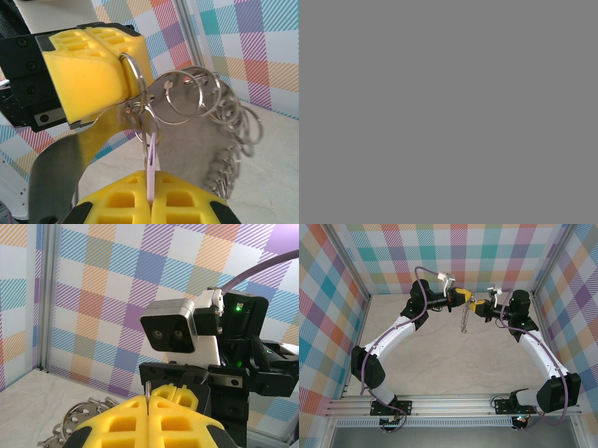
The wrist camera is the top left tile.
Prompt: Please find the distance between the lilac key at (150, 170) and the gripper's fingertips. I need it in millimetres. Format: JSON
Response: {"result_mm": 23}

